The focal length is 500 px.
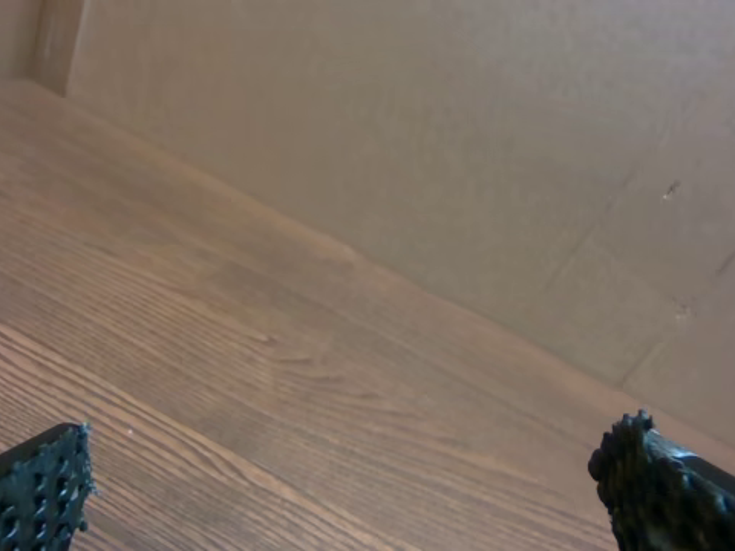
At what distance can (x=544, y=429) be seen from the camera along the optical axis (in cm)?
47.9

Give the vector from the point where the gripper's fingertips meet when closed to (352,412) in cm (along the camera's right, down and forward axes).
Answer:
(-0.4, 7.0, 28.2)

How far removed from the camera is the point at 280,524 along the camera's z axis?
10.69 inches

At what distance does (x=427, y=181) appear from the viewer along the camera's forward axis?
23.42 inches

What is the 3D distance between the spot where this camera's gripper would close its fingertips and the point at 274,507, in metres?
0.21

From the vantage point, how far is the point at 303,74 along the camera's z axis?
0.57 metres

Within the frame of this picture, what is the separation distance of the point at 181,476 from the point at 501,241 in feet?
1.49

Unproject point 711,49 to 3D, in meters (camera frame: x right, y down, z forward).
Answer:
(0.334, -0.220, 0.507)

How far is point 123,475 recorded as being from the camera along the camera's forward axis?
0.25 m

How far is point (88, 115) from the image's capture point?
614mm

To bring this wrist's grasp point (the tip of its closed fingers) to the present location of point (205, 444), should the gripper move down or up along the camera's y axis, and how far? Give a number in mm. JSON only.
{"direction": "down", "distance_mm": 68}

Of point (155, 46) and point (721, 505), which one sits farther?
point (155, 46)

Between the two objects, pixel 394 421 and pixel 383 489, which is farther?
pixel 394 421

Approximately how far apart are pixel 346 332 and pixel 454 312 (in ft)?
0.62

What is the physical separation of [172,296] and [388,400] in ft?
0.64

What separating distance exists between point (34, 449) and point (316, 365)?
1.100 feet

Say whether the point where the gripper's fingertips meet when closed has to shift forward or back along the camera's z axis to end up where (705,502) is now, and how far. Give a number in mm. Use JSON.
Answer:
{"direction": "back", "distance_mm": 21}

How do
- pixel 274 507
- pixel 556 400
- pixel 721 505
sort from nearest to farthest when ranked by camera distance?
pixel 721 505 → pixel 274 507 → pixel 556 400

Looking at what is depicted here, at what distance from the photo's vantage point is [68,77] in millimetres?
620

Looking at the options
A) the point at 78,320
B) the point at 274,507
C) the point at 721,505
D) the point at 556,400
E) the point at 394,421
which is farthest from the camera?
the point at 556,400

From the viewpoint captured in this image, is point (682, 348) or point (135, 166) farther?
point (682, 348)

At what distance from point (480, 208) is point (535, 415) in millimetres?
240

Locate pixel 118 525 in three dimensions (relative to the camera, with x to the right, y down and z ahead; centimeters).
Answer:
(-12.0, 12.1, 23.0)

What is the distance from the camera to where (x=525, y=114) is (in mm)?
552

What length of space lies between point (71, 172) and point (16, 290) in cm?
20.5

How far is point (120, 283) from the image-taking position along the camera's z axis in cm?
37.5

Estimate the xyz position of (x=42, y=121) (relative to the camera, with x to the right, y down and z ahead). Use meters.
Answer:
(-0.376, -0.178, 0.545)
